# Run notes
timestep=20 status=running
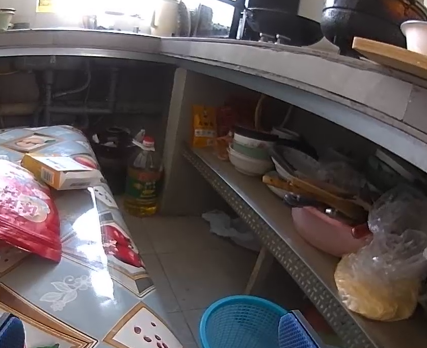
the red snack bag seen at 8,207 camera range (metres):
0.300
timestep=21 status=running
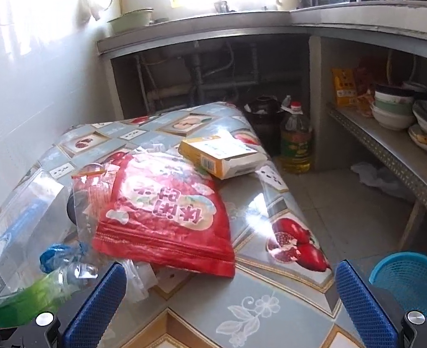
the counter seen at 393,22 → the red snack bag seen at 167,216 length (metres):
0.576
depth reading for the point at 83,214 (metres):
0.264
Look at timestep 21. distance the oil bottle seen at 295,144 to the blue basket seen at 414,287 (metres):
0.806
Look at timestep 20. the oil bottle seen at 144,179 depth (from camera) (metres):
1.296
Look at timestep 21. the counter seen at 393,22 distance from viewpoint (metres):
0.379
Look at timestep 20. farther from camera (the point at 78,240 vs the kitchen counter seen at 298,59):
kitchen counter seen at 298,59
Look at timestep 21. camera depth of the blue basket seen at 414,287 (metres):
0.480
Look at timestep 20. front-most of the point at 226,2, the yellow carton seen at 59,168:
yellow carton seen at 59,168
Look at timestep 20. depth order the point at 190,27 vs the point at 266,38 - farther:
point at 190,27
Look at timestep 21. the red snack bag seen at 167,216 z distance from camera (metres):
0.256
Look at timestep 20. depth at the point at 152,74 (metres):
1.620
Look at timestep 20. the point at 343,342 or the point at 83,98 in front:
point at 343,342
